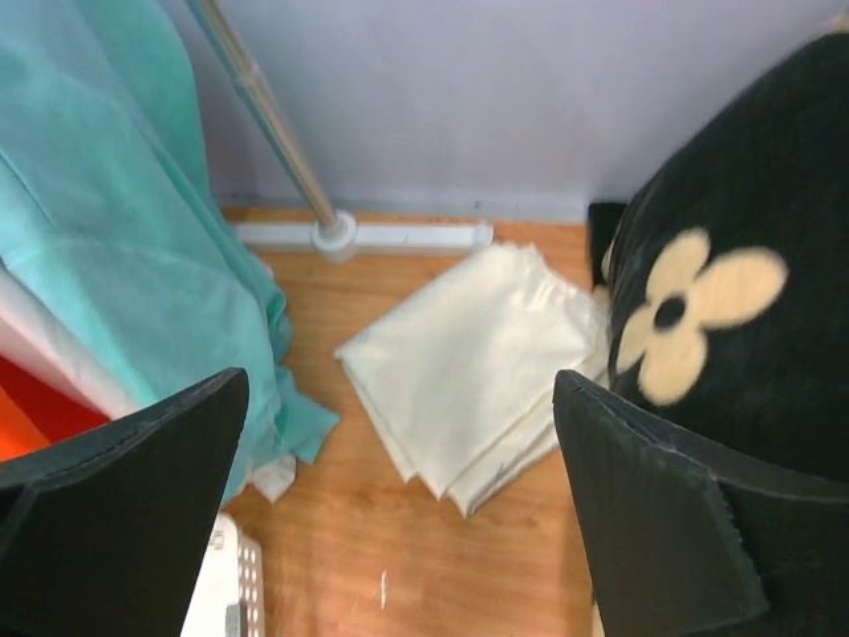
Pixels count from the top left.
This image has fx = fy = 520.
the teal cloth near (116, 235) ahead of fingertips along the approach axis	9.8 centimetres
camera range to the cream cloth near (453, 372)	50.7 centimetres
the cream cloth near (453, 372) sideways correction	Right: 3.8 centimetres
